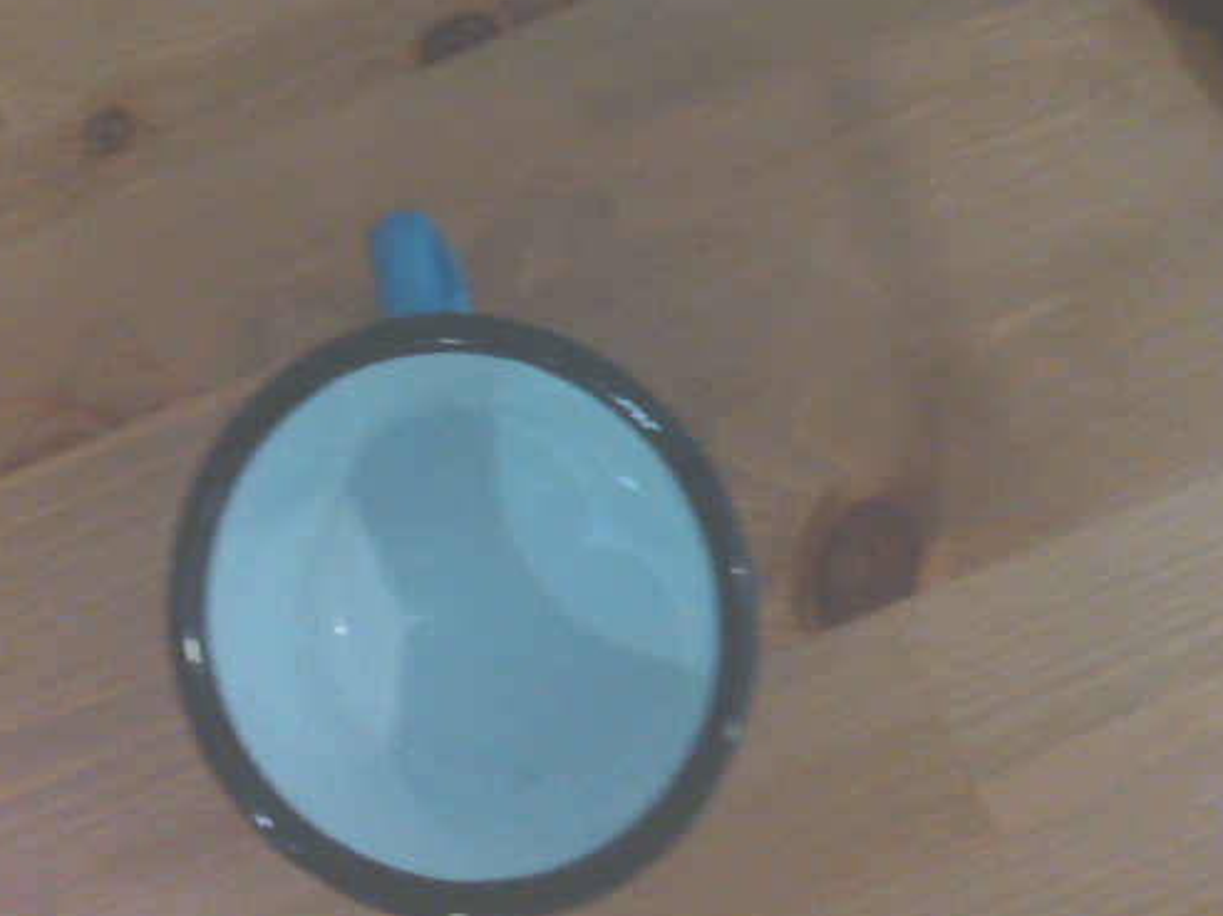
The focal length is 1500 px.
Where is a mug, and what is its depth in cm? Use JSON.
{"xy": [457, 611], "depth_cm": 30.6}
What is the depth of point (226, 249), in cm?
32.2
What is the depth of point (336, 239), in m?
0.320
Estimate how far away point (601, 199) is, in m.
0.315
